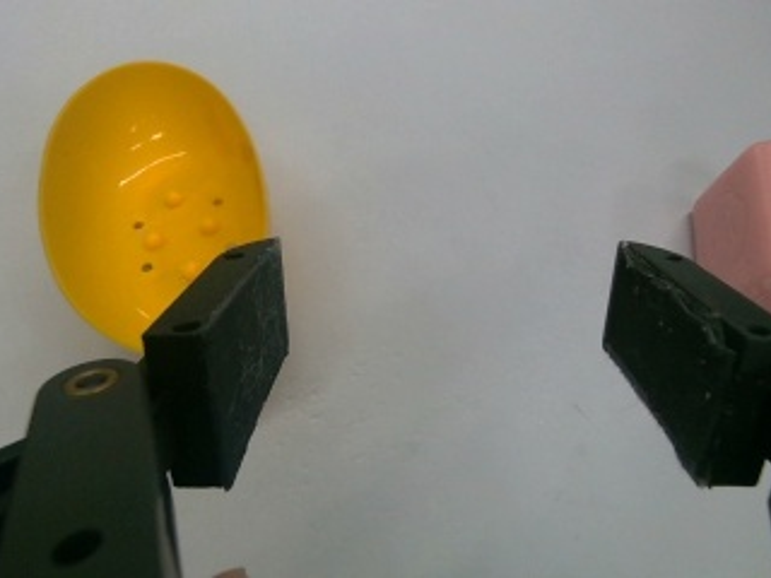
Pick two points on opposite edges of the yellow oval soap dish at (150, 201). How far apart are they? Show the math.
Actual size ~ 8.7 cm
Opposite edges: (53, 271), (232, 106)
Apparent size = sqrt((232 - 53)**2 + (271 - 106)**2) = 243 px
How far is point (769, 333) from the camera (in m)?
0.073
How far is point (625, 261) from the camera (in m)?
0.102
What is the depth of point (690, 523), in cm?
19.7
